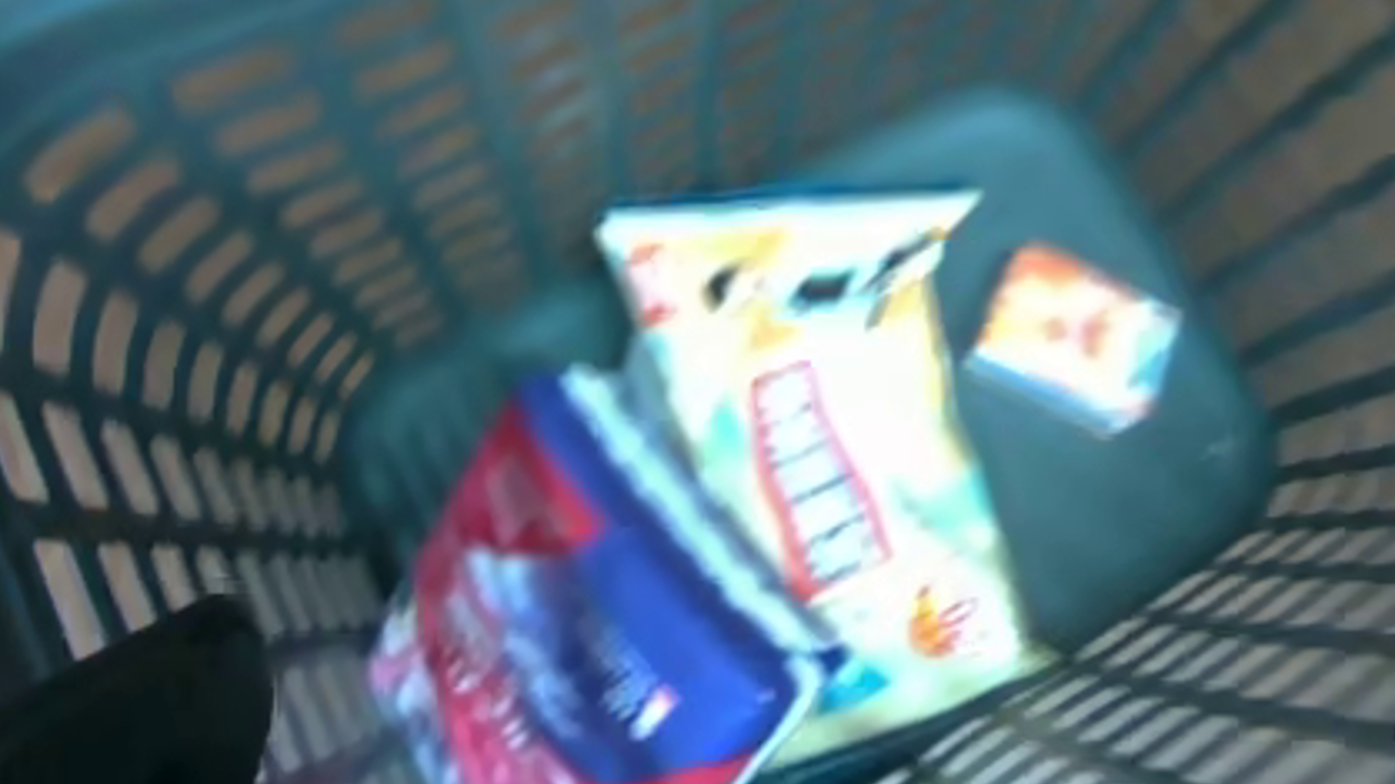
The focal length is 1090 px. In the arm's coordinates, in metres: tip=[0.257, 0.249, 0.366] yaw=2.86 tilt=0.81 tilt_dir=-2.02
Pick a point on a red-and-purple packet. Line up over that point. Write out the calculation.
Red-and-purple packet: pixel (562, 642)
Going straight down, the gripper lands at: (674, 655)
Error right in the picture: about -0.031 m
Error up in the picture: about 0.003 m
Picture right, in the arm's axes = (cos(yaw), sin(yaw)) = (cos(2.86), sin(2.86)) = (-0.961, 0.278)
Picture up, in the arm's axes = (-sin(yaw), cos(yaw)) = (-0.278, -0.961)
Move = error right * picture right + error up * picture up = -0.031 * (-0.961, 0.278) + 0.003 * (-0.278, -0.961) = (0.029, -0.012) m
Target = tip + move = (0.257, 0.249) + (0.029, -0.012) = (0.286, 0.237) m
Length of the move = sqrt(0.029^2 + (-0.012)^2) = 0.031 m
Lined up before moving (within 0.02 m)? 0.031 >= 0.02, so no
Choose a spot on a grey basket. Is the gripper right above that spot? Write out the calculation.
Grey basket: pixel (48, 175)
Going straight down, the gripper lands at: (674, 655)
Error right in the picture: about -0.145 m
Error up in the picture: about 0.098 m
Picture right, in the arm's axes = (cos(yaw), sin(yaw)) = (cos(2.86), sin(2.86)) = (-0.961, 0.278)
Picture up, in the arm's axes = (-sin(yaw), cos(yaw)) = (-0.278, -0.961)
Move = error right * picture right + error up * picture up = -0.145 * (-0.961, 0.278) + 0.098 * (-0.278, -0.961) = (0.112, -0.134) m
Target = tip + move = (0.257, 0.249) + (0.112, -0.134) = (0.369, 0.115) m
Length of the move = sqrt(0.112^2 + (-0.134)^2) = 0.175 m
Lined up (within 0.02 m)? 0.175 >= 0.02, so no
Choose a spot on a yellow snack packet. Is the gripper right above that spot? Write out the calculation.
Yellow snack packet: pixel (812, 428)
Going straight down, the gripper lands at: (674, 655)
Error right in the picture: about 0.052 m
Error up in the picture: about 0.081 m
Picture right, in the arm's axes = (cos(yaw), sin(yaw)) = (cos(2.86), sin(2.86)) = (-0.961, 0.278)
Picture up, in the arm's axes = (-sin(yaw), cos(yaw)) = (-0.278, -0.961)
Move = error right * picture right + error up * picture up = 0.052 * (-0.961, 0.278) + 0.081 * (-0.278, -0.961) = (-0.072, -0.063) m
Target = tip + move = (0.257, 0.249) + (-0.072, -0.063) = (0.185, 0.186) m
Length of the move = sqrt((-0.072)^2 + (-0.063)^2) = 0.096 m
Lined up (within 0.02 m)? 0.096 >= 0.02, so no
